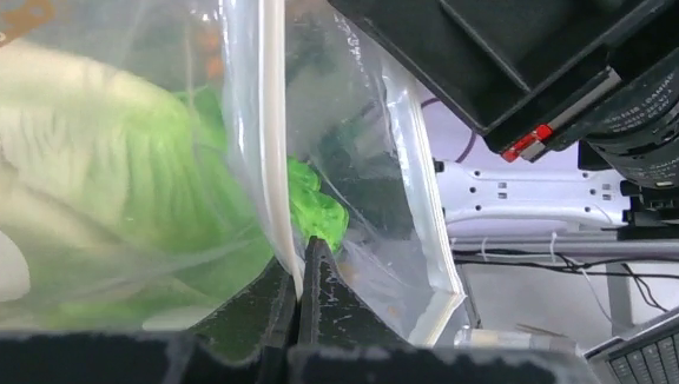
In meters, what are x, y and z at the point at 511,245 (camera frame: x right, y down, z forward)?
(0.272, 0.085, 0.812)

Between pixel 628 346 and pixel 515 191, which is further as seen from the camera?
pixel 628 346

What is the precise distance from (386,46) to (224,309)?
118mm

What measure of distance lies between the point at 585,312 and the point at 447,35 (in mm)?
790

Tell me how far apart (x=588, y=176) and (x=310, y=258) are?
0.457 meters

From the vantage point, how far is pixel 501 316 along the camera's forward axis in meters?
0.921

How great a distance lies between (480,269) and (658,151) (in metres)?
0.704

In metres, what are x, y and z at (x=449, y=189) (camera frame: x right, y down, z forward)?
(0.107, -0.003, 0.499)

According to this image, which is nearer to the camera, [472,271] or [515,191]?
[515,191]

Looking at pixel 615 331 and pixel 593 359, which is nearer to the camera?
pixel 593 359

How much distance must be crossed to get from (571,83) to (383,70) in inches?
2.72

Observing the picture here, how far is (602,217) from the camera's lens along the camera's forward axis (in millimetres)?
495

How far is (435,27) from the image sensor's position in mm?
175

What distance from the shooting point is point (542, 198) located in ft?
1.638

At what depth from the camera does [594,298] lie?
2.680ft

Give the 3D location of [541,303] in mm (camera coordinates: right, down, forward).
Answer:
(343, 189, 870)

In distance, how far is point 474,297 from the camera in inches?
36.94

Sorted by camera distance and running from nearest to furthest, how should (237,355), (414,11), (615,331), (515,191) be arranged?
1. (237,355)
2. (414,11)
3. (515,191)
4. (615,331)

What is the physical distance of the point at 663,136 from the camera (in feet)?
0.719

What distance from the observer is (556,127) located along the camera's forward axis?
192 millimetres

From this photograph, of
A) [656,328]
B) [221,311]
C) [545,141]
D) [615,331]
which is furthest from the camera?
[615,331]

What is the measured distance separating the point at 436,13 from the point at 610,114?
0.076 meters

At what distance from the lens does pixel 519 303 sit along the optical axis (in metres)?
0.892
